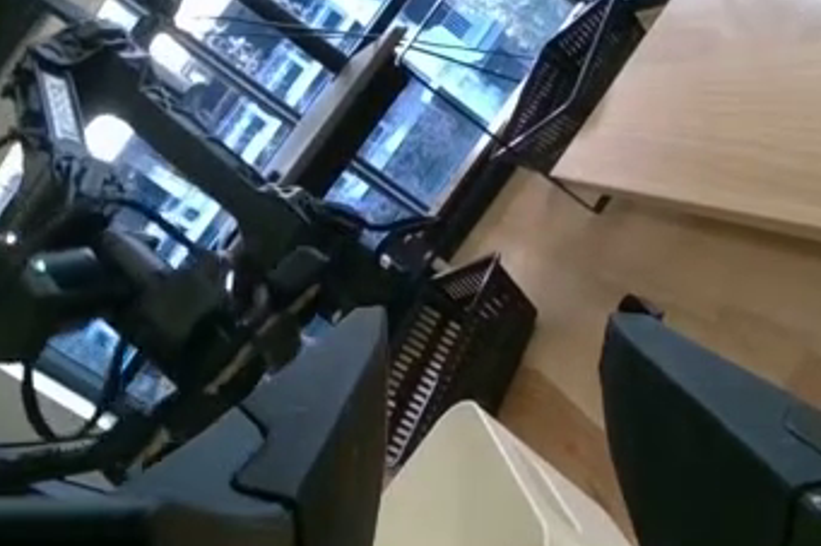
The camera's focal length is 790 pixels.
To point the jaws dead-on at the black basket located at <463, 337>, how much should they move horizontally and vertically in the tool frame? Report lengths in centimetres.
right 1.3 centimetres, then down 20.3 centimetres
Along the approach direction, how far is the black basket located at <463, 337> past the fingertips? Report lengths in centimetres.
34.9 centimetres
